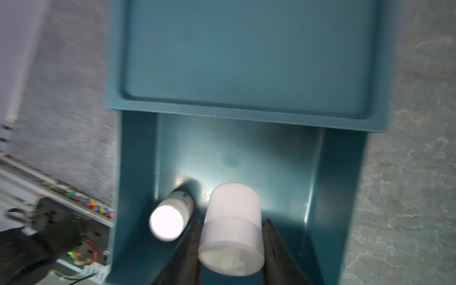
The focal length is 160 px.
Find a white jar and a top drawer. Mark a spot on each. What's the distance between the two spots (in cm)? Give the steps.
White jar: pixel (170, 217), depth ≈ 15.5 cm
Top drawer: pixel (292, 61), depth ≈ 10.1 cm
Offset in the image plane ≈ 15.1 cm
Depth offset = 15.5 - 10.1 = 5.4 cm
Distance = √(offset in the image plane² + depth offset²) = √(15.1² + 5.4²) = 16.0 cm
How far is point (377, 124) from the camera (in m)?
0.098
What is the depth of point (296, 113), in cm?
10.1
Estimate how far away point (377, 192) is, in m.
0.315
